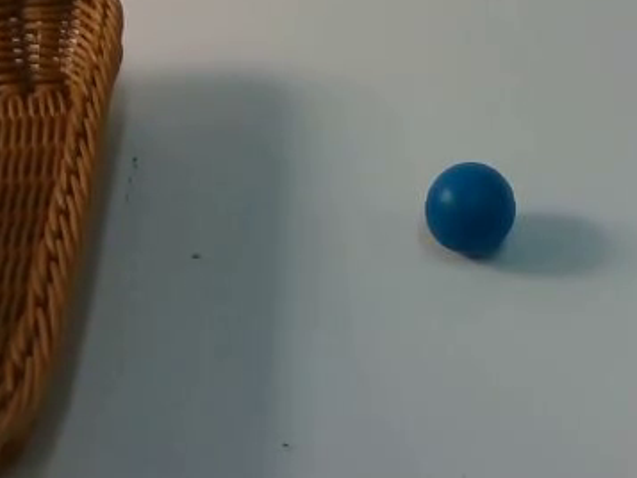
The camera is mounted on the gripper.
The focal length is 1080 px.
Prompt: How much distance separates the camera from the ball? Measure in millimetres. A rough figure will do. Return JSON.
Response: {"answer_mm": 491}

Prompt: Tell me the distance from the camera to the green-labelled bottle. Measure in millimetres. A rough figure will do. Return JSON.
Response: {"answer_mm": null}

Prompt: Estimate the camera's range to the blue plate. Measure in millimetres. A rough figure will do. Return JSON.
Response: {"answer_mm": null}

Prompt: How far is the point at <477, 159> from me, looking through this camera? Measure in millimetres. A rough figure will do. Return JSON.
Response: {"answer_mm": 562}

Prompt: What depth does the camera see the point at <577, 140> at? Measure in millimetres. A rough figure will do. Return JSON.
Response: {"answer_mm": 566}

